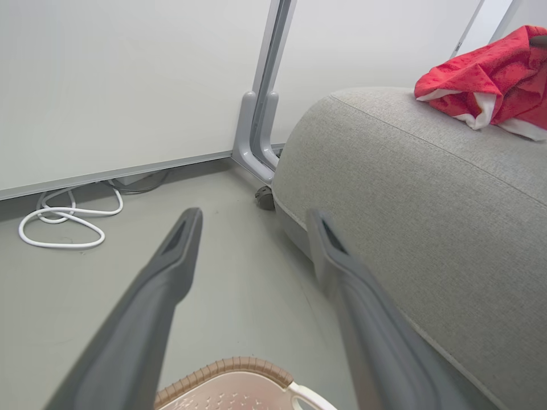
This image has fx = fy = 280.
1. Estimate the distance from the camera to the surface at (84,293).
0.433 m
2. What's the length of the vector from the seat at pixel (441,199) to the surface at (326,372)?
0.311 m
3. In three-dimensional space, how far apart are the surface at (312,23) and the surface at (84,293)?
0.748 m
4. Tell me if the seat at pixel (441,199) is farther away than the surface at (23,151). Yes or no?
No
5. Where along the depth axis is the surface at (312,23), counting from the camera?
0.665 m
6. am i right that the surface at (298,286) is further from camera than the surface at (326,372)
Yes or no?
Yes
